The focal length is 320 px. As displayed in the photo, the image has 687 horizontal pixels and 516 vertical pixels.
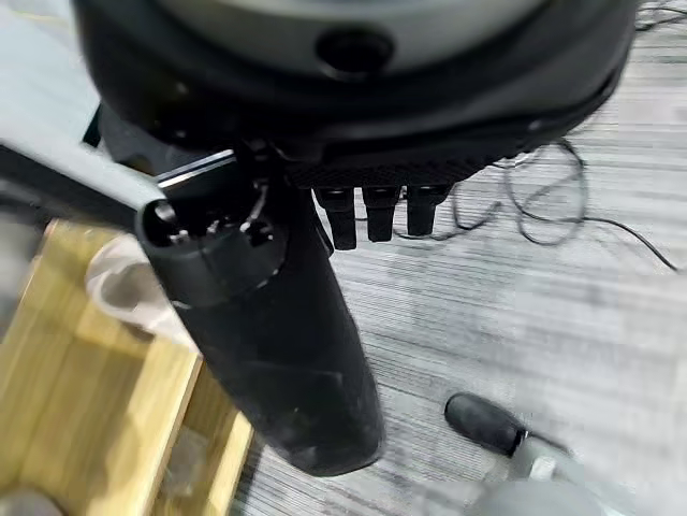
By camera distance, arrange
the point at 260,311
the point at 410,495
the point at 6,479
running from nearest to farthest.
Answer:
the point at 260,311 → the point at 6,479 → the point at 410,495

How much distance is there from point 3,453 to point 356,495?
0.53 meters

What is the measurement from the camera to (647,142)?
581mm

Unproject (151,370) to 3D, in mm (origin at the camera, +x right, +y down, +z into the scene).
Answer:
(-249, 133, 428)

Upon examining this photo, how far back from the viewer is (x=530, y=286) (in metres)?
0.59

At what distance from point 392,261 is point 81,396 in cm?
55.7

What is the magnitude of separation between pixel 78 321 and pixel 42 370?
0.244 feet

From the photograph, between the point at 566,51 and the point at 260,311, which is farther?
the point at 260,311

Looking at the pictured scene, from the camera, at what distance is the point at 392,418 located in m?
0.60

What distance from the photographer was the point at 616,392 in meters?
0.51

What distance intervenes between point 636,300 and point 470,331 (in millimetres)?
262

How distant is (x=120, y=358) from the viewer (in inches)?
17.67

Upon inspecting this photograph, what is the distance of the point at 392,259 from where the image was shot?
0.69 meters

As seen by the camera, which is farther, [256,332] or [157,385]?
[157,385]

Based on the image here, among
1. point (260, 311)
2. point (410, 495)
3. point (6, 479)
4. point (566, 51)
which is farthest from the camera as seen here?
point (410, 495)

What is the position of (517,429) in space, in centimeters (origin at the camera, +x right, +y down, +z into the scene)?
(27.6, 25.1, 50.9)

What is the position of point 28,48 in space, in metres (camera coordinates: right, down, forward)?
(-0.821, -0.576, 0.834)

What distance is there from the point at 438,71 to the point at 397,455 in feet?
2.17

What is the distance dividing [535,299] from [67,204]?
0.66m

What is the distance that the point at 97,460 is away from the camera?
41.9 cm

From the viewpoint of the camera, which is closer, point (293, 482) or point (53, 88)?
point (293, 482)

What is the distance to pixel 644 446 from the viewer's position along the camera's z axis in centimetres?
48.0

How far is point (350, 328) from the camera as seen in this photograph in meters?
0.09
